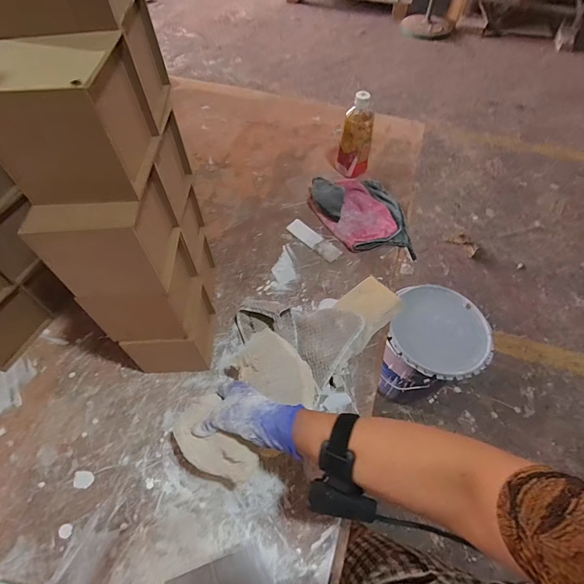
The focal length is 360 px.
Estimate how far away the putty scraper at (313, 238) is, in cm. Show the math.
Edges: (290, 223), (338, 258)
True size ≈ 12.5 cm
Apparent size = √((338 - 290)² + (258 - 223)²) = 59 px
Distance from the camera = focal length × true size / apparent size = 360 × 12.5 / 59 = 76.3 cm
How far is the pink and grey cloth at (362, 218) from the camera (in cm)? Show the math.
Edges: (312, 179), (416, 259)
True size ≈ 28.2 cm
Apparent size = √((416 - 312)² + (259 - 179)²) = 131 px
Distance from the camera = focal length × true size / apparent size = 360 × 28.2 / 131 = 77.5 cm
